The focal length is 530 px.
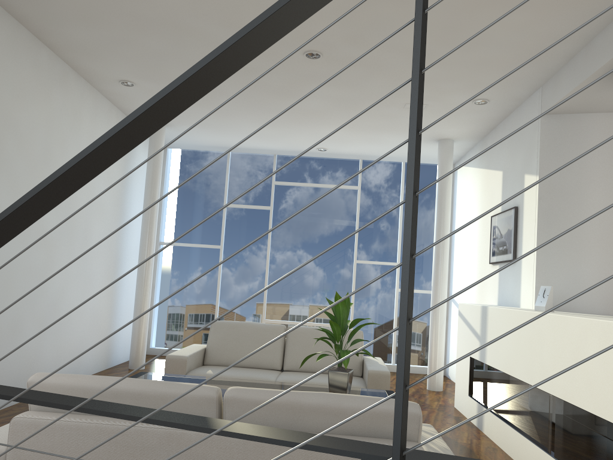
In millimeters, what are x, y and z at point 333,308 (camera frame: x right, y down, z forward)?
(155, 374, 3087)

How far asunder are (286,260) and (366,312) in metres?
1.10

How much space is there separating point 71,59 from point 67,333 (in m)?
2.07

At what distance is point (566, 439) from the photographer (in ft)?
7.91

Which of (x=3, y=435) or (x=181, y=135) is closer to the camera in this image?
(x=181, y=135)

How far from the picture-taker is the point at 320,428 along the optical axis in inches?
65.6

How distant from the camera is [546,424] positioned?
2660 millimetres

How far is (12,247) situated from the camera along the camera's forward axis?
3362mm

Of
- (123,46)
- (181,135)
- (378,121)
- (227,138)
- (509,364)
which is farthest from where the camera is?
(227,138)

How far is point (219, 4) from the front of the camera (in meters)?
2.91

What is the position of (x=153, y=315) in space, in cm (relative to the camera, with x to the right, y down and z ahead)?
(-176, 82, 612)

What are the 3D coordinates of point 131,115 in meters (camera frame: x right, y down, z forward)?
(-0.21, -0.16, 0.65)

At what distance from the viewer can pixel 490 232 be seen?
15.1ft

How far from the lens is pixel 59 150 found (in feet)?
12.7

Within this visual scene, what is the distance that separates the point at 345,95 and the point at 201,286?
3000 mm

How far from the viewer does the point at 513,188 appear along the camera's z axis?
13.6 feet

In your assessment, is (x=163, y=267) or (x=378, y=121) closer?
(x=378, y=121)

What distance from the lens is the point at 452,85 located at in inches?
150

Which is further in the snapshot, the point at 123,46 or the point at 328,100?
the point at 328,100

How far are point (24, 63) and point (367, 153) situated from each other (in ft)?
11.6

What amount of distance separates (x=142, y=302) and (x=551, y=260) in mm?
3597

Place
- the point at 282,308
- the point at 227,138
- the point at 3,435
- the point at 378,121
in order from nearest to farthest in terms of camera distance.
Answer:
the point at 3,435 < the point at 378,121 < the point at 227,138 < the point at 282,308

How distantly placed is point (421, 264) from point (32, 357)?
408 centimetres
